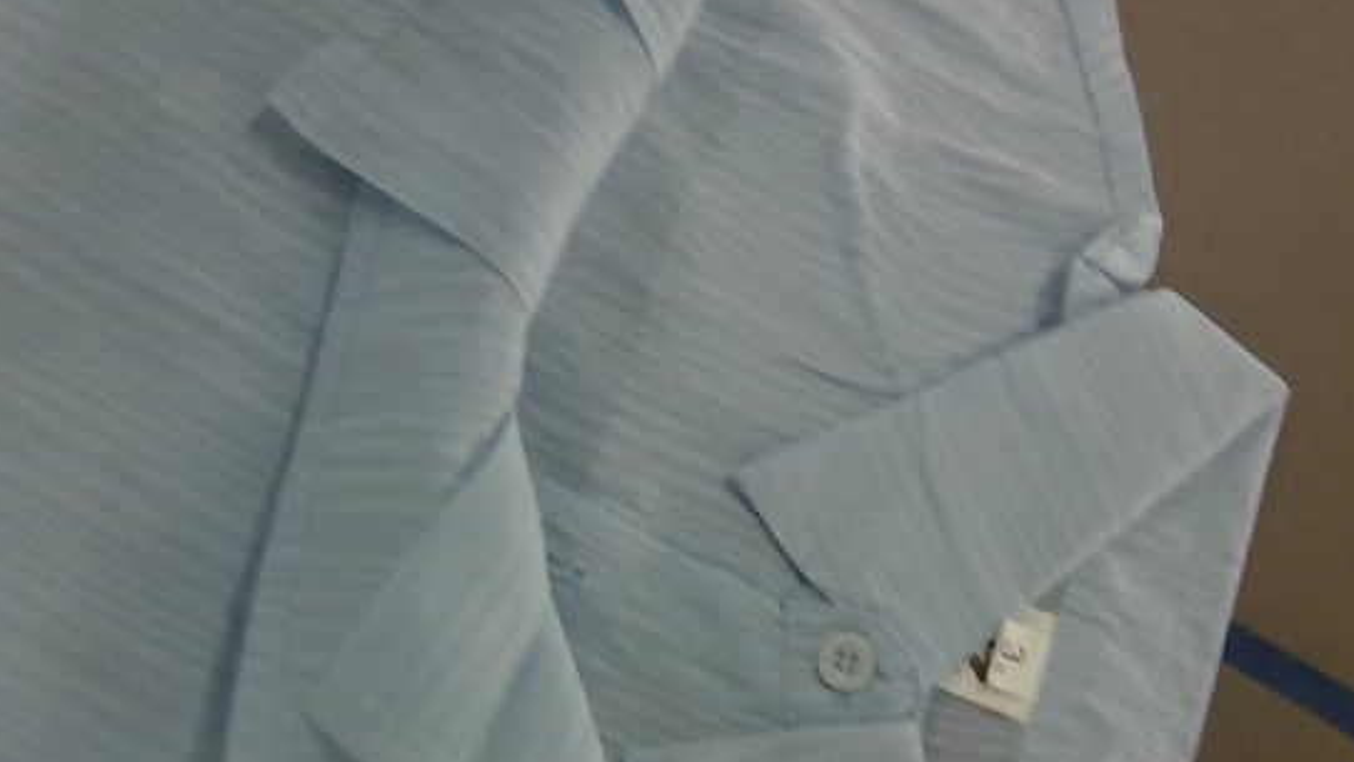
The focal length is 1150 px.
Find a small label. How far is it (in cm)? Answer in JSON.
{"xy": [1000, 678], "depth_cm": 25.3}
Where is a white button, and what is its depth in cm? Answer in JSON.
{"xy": [845, 658], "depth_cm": 24.7}
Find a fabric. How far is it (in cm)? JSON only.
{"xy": [438, 308], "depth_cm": 24.3}
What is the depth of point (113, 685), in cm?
21.9
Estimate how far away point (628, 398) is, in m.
0.251
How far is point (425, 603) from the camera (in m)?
0.234
